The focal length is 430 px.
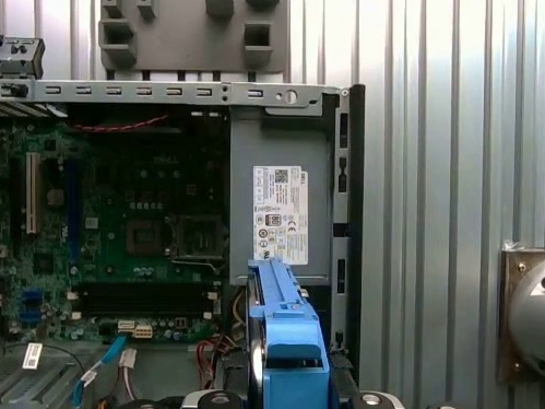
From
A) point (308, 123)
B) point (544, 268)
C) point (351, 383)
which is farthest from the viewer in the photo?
point (544, 268)

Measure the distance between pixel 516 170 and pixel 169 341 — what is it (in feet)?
1.483

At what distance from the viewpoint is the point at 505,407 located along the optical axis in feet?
1.734

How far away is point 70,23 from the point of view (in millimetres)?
474

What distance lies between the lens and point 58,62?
1.554ft

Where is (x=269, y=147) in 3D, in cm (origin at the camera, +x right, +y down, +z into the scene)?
(-0.3, -4.5, 33.8)

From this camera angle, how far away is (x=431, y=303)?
1.700 feet

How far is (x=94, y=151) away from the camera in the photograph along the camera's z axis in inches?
18.17

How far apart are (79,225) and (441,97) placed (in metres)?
0.438

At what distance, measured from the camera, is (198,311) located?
0.472 m

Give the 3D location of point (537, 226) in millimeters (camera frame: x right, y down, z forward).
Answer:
(320, 27, 529)

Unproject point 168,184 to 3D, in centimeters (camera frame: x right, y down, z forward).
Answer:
(-11.3, -2.2, 46.7)

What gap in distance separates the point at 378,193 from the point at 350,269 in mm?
198

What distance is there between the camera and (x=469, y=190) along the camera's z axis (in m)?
0.519

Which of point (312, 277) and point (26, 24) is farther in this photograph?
point (26, 24)

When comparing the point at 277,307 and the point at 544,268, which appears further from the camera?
the point at 544,268

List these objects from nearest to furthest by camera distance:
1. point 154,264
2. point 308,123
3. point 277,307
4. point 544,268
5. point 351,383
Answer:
point 351,383 → point 277,307 → point 308,123 → point 154,264 → point 544,268

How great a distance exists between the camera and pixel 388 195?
0.511m

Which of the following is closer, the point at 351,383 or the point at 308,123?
the point at 351,383

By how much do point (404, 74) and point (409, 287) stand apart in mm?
249

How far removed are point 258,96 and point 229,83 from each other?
0.076 feet

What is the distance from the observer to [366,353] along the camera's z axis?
51.3 cm

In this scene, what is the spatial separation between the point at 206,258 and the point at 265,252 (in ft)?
0.452
